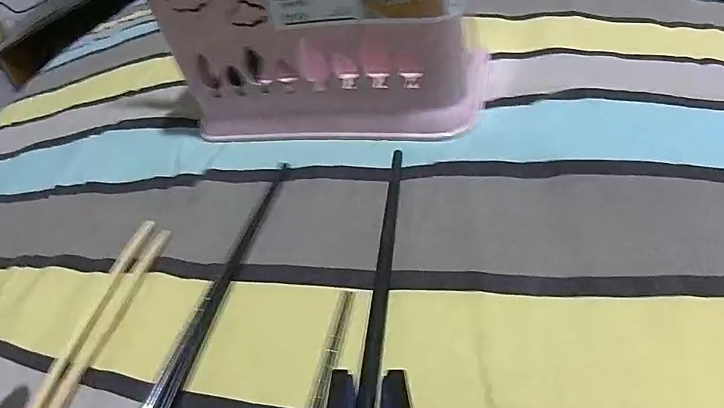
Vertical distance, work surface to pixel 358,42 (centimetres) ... 4.2
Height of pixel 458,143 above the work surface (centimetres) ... 0.0
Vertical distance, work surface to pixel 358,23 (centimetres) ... 5.1
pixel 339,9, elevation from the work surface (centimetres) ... 5.8
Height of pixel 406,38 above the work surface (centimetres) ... 4.3
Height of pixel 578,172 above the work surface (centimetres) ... 0.0
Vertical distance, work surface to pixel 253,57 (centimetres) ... 4.0
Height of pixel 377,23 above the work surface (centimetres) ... 5.1
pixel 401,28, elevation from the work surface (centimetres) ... 4.8
